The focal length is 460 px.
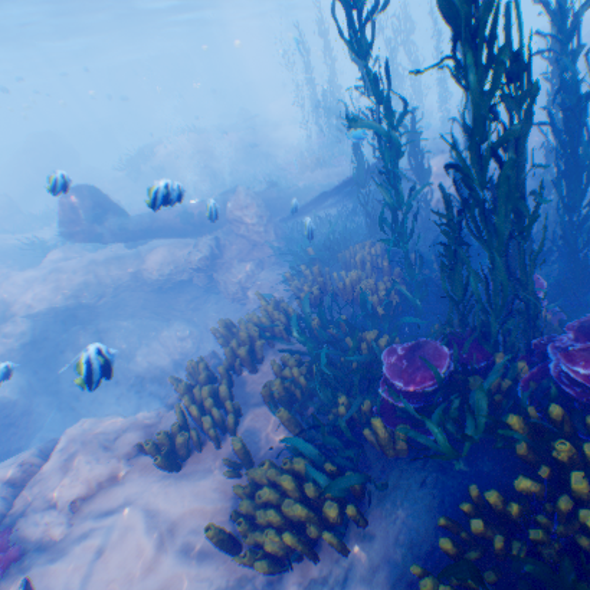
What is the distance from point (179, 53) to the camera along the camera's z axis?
55.4 metres

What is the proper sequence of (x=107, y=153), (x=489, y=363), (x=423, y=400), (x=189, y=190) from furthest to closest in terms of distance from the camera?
1. (x=107, y=153)
2. (x=189, y=190)
3. (x=489, y=363)
4. (x=423, y=400)

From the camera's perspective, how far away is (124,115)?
180 ft

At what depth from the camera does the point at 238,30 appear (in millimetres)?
60681

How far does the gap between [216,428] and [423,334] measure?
3.85 m

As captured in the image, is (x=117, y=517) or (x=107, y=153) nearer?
(x=117, y=517)

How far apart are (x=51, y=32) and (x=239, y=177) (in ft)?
75.3

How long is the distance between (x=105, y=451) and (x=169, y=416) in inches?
40.9

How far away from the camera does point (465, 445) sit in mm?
4612

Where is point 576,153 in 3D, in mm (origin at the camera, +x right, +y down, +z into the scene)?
(4598, -2314, 6879)

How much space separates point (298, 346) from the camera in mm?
8843

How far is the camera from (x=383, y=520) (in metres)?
5.20

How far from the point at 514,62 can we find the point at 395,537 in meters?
5.21

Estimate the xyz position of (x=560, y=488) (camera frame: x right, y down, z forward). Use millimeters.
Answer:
(2627, 1910, 4222)

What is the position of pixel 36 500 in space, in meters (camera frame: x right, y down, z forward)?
(-3.83, 3.11, 7.71)

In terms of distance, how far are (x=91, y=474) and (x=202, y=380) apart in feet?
6.81

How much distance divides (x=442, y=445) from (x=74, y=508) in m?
5.82

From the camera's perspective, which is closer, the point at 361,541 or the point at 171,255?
the point at 361,541

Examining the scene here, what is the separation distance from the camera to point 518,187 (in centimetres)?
518

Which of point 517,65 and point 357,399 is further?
point 357,399

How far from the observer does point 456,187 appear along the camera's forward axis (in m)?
5.38

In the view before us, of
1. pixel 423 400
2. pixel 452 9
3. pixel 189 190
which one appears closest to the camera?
pixel 452 9

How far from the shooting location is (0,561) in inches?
261
